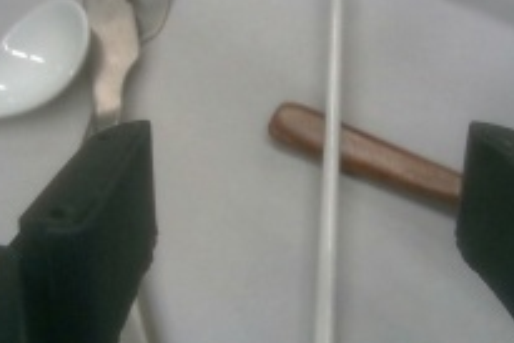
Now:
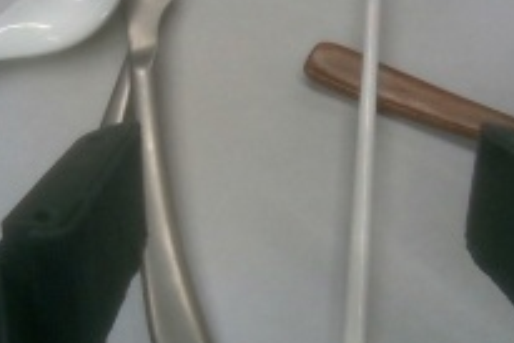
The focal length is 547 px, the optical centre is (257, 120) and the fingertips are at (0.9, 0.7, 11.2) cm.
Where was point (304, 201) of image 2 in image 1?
[270, 263]
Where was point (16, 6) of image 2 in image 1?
out of view
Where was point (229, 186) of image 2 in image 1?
[196, 250]
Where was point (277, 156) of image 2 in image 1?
[242, 218]
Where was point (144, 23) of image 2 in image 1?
[109, 83]
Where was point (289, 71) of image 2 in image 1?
[253, 132]
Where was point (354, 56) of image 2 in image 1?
[317, 116]
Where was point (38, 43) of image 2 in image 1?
[1, 105]
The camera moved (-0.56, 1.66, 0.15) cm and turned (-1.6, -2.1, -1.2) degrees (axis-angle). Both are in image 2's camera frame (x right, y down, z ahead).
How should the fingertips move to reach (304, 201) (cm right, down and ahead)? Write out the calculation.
Same point in image 1: (270, 263)
Lens distortion: small
Without the rotation = (270, 263) rotated by (1.6, 2.1, 1.2) degrees = (287, 247)
Parallax in y = 247 - 201 = 46 px
Pixels from centre = 247 - 120 = 127 px
Depth = (focal length · move down - pixels from centre · move ahead) / parallax = (547 · 1.66 - 127 · 0.15) / 46 = (908.02 - 19.05) / 46 = 888.97 / 46 = 19.3 cm
Right of the camera = (x - centre x) · depth / focal length = (304 - 257) · 19.3 / 547 = 1.7 cm
Down from the camera = (y - centre y) · depth / focal length = (201 - 120) · 19.3 / 547 = 2.9 cm
Offset = (right, down, depth) - fingertips = (1.7, 2.9, 19.3) - (0.9, 0.7, 11.2) = (0.8, 2.2, 8.1) cm
Between the fingers? no
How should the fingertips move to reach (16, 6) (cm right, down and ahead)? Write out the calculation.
Same point in image 1: out of view, so can't triangulate
Estimated depth ≈ 22.6 cm
Right of the camera = (x - centre x) · depth / focal length = (16 - 257) · 22.6 / 547 = -10.0 cm
Down from the camera = (y - centre y) · depth / focal length = (6 - 120) · 22.6 / 547 = -4.7 cm
Offset = (right, down, depth) - fingertips = (-10.0, -4.7, 22.6) - (0.9, 0.7, 11.2) = (-10.9, -5.4, 11.4) cm
Between the fingers? no
